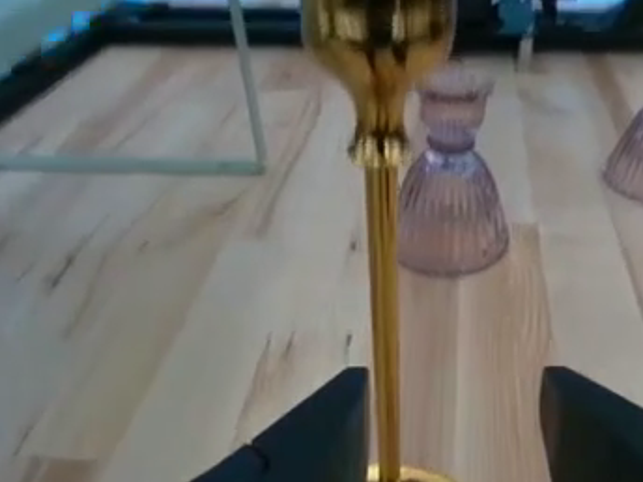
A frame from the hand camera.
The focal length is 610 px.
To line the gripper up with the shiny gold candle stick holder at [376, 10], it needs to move 14 millimetres to the left.
